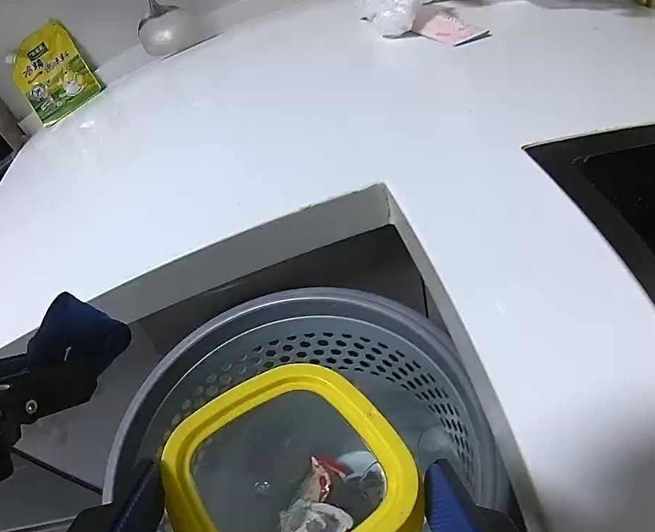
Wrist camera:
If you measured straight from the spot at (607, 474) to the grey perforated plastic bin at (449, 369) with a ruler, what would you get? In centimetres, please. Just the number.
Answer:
12.4
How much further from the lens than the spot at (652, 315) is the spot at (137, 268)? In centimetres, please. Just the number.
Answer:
11.2
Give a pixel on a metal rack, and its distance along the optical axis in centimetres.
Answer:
metal rack not found
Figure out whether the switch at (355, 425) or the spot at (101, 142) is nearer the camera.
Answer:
no switch visible
